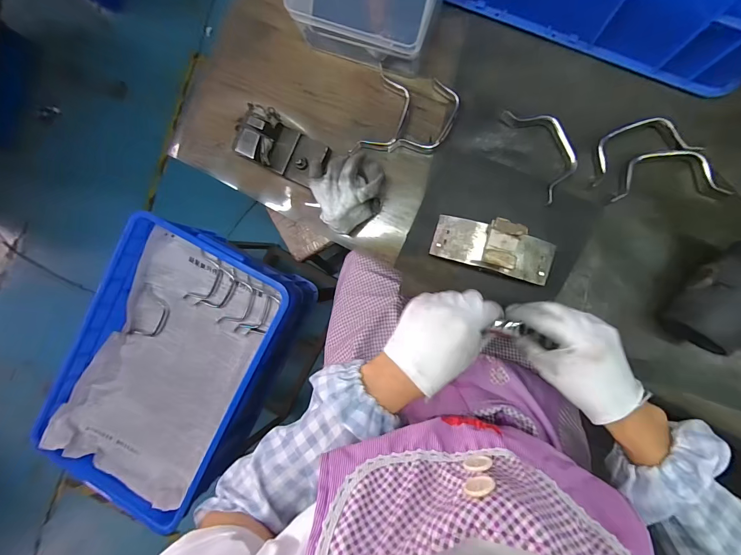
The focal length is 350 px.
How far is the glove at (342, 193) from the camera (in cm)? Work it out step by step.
Opposite edges: (347, 154), (346, 235)
Actual span ≈ 10.6 cm
Span in pixels = √((347 - 346)² + (235 - 154)²) = 81 px
Depth = focal length · actual span / span in pixels = 350 · 10.6 / 81 = 45.8 cm
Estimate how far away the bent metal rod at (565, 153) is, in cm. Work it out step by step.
Opposite edges: (502, 111), (552, 202)
Actual span ≈ 13.1 cm
Span in pixels = √((552 - 502)² + (202 - 111)²) = 104 px
Depth = focal length · actual span / span in pixels = 350 · 13.1 / 104 = 44.1 cm
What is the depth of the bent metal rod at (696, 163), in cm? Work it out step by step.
Opposite edges: (611, 198), (734, 192)
Actual span ≈ 14.6 cm
Span in pixels = √((734 - 611)² + (198 - 192)²) = 123 px
Depth = focal length · actual span / span in pixels = 350 · 14.6 / 123 = 41.5 cm
